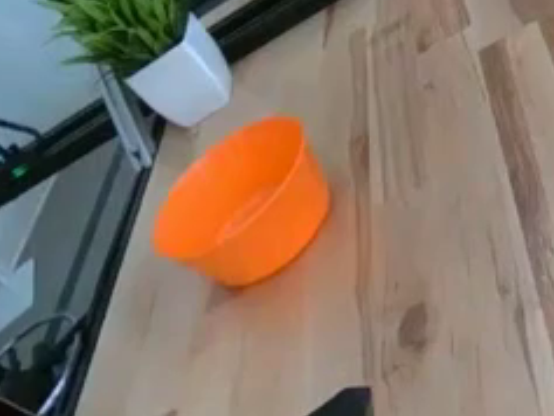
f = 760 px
(1) does pixel <167, 335> exceed 23 cm in distance from the camera
A. Yes
B. No
Solution: A
(2) Which of pixel <508, 75> or pixel <17, 225> is the shorter distance from the camera?
A. pixel <508, 75>
B. pixel <17, 225>
Solution: A
(3) Which is closer to the camera if you compare pixel <389, 312> and pixel <534, 389>?
A. pixel <534, 389>
B. pixel <389, 312>
Solution: A
(4) Tell me how far into the scene pixel <405, 319> sits, measured from the camera.
A. 25.2 cm
B. 37.7 cm
Solution: B
